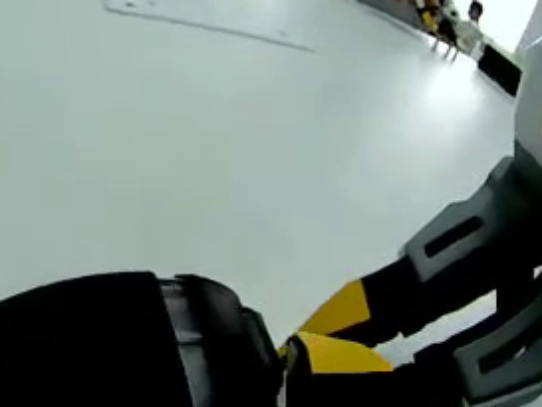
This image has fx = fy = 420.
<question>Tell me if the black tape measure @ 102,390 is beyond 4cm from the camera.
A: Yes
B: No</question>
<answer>A</answer>
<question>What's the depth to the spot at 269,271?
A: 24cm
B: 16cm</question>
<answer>A</answer>
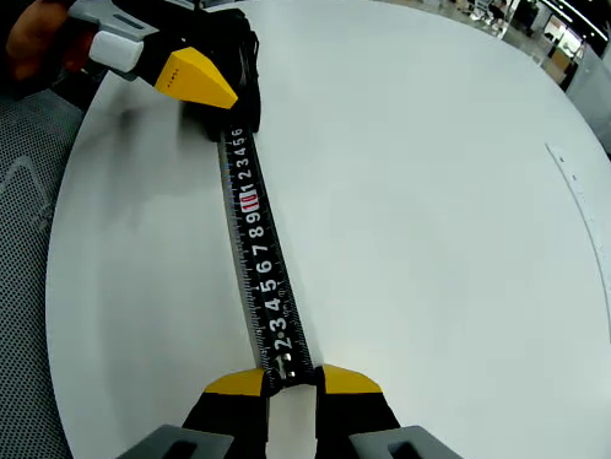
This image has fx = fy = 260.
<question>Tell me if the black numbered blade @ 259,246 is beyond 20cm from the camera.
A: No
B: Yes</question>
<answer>A</answer>
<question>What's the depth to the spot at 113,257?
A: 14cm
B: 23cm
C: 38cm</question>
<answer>A</answer>
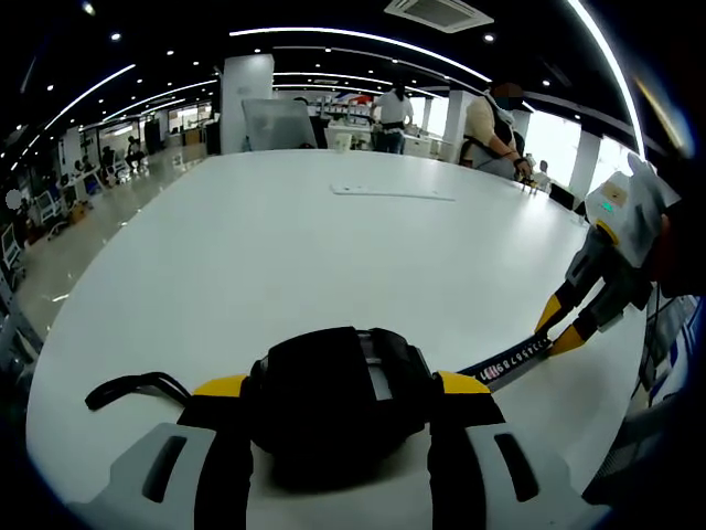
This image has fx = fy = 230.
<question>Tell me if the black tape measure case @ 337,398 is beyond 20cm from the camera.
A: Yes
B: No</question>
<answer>B</answer>
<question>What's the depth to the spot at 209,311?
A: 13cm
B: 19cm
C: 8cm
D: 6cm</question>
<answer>B</answer>
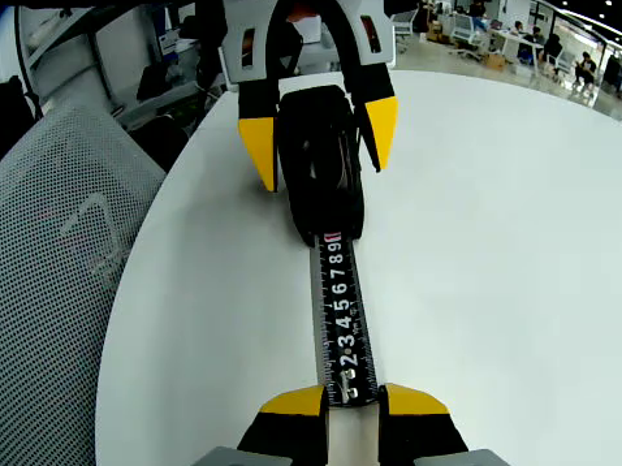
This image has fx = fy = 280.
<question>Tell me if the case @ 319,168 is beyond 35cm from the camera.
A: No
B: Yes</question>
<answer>A</answer>
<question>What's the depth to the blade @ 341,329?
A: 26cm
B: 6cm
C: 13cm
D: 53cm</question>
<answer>C</answer>
